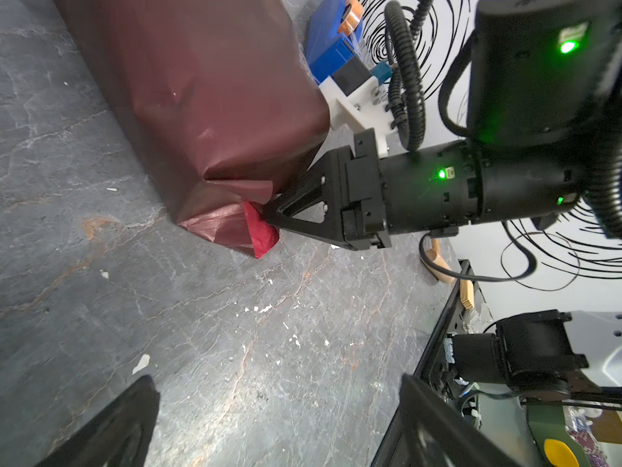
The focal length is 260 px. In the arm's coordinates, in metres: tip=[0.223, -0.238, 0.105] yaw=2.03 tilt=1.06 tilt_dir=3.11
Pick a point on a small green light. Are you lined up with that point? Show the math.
Small green light: at (570, 44)
Where the gripper would land, going straight down: (178, 373)
Offset right in the image ~ 0.063 m
Offset up in the image ~ 0.115 m
Image right, in the arm's axes = (cos(yaw), sin(yaw)) = (cos(2.03), sin(2.03)) = (-0.443, 0.896)
Image up, in the arm's axes = (-sin(yaw), cos(yaw)) = (-0.896, -0.443)
Move = offset right * image right + offset up * image up = 0.063 * (-0.443, 0.896) + 0.115 * (-0.896, -0.443) = (-0.131, 0.006) m
Target = tip + move = (0.223, -0.238) + (-0.131, 0.006) = (0.092, -0.232) m
Distance to move = sqrt((-0.131)**2 + 0.006**2) = 0.131 m
Lined up (within 0.02 m)? 0.131 >= 0.02, so no
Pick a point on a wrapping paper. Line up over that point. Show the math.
Wrapping paper: at (215, 99)
Where the gripper would land, going straight down: (178, 373)
Offset right in the image ~ -0.026 m, ignoring height (the point only appears right of the landing spot because of the viewpoint)
Offset up in the image ~ 0.141 m
Image right, in the arm's axes = (cos(yaw), sin(yaw)) = (cos(2.03), sin(2.03)) = (-0.443, 0.896)
Image up, in the arm's axes = (-sin(yaw), cos(yaw)) = (-0.896, -0.443)
Move = offset right * image right + offset up * image up = -0.026 * (-0.443, 0.896) + 0.141 * (-0.896, -0.443) = (-0.115, -0.086) m
Target = tip + move = (0.223, -0.238) + (-0.115, -0.086) = (0.108, -0.324) m
Distance to move = sqrt((-0.115)**2 + (-0.086)**2) = 0.144 m
Lined up already (within 0.02 m)? 0.144 >= 0.02, so no
